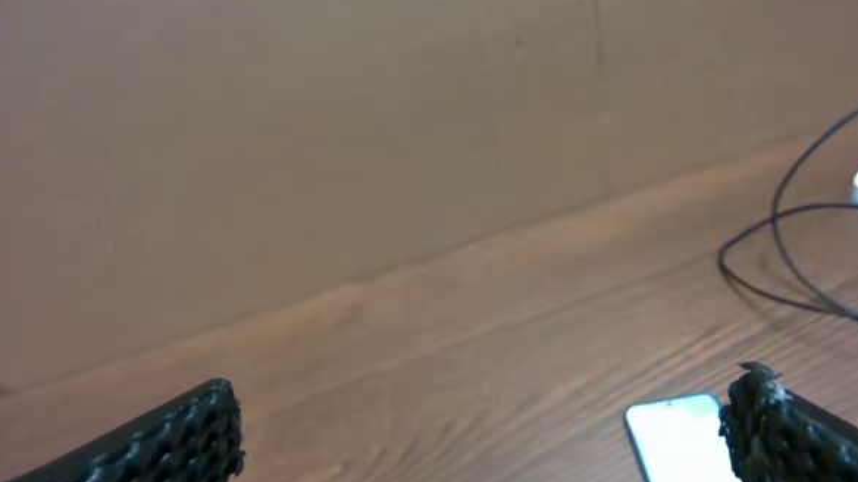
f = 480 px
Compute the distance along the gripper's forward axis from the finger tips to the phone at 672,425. 0.204m
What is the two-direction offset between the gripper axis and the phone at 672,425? Right by 0.162m, down by 0.230m
